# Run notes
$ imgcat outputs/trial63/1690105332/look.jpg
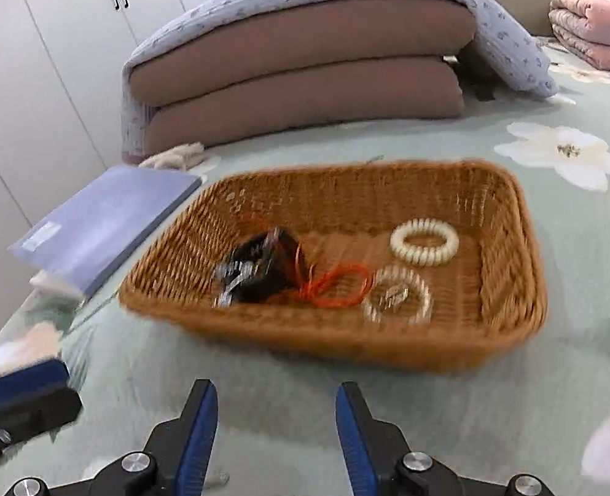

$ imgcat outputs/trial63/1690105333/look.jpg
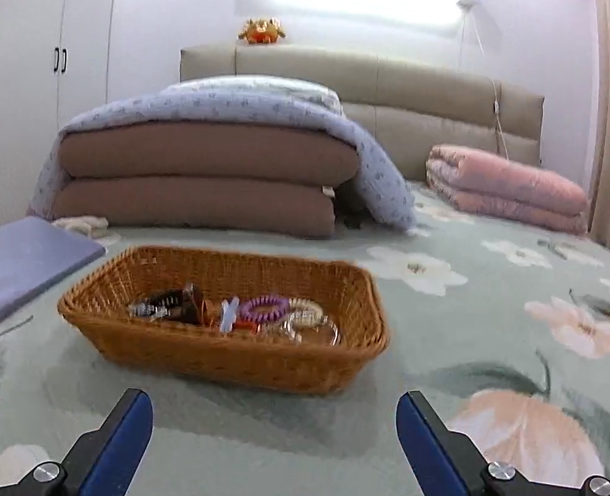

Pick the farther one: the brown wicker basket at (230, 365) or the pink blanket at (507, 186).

The pink blanket.

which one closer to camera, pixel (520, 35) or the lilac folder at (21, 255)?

The lilac folder at (21, 255).

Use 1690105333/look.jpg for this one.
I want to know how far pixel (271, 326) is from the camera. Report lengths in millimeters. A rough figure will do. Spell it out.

Three hundred forty-five millimetres.

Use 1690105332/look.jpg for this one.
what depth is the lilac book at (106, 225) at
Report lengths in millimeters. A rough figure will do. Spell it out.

Four hundred fifty-seven millimetres.

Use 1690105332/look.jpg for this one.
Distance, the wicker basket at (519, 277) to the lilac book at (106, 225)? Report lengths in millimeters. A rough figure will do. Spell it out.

Four hundred seventy-three millimetres.

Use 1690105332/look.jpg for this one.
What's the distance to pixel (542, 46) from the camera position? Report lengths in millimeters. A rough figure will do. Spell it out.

Nine hundred eighty-nine millimetres.

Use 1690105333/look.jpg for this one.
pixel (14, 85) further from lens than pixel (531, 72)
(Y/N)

N.

